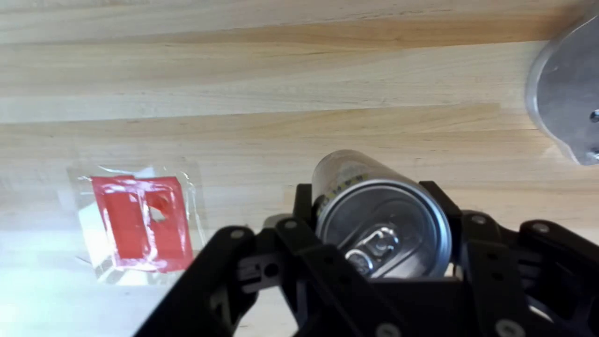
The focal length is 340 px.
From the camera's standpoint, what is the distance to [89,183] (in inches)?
19.56

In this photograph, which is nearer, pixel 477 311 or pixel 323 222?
pixel 477 311

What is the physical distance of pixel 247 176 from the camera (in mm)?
470

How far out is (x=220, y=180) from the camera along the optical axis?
0.48m

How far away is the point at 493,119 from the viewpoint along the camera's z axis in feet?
1.36

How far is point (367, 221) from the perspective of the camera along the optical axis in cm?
14.6

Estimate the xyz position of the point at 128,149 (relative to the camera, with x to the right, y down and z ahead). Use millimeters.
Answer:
(-239, -28, 472)

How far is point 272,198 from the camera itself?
1.567 feet

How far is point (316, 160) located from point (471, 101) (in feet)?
0.66

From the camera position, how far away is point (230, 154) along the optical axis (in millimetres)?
461

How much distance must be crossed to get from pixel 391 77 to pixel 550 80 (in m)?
0.17

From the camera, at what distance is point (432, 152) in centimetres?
43.5

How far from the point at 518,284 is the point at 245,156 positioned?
398mm

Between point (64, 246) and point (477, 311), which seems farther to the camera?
point (64, 246)

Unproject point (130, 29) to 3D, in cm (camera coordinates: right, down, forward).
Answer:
(-20.9, -17.0, 41.8)

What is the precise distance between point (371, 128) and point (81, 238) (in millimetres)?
466

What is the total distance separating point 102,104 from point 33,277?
339mm

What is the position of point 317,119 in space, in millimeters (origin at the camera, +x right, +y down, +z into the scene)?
(20, -64, 435)

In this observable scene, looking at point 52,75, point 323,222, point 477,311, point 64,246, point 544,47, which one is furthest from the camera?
point 64,246

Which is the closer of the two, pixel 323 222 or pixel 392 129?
pixel 323 222

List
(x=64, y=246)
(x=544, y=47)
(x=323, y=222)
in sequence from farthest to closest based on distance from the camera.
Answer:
1. (x=64, y=246)
2. (x=544, y=47)
3. (x=323, y=222)

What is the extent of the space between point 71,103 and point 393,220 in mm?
477

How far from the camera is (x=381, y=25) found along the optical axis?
0.39 meters
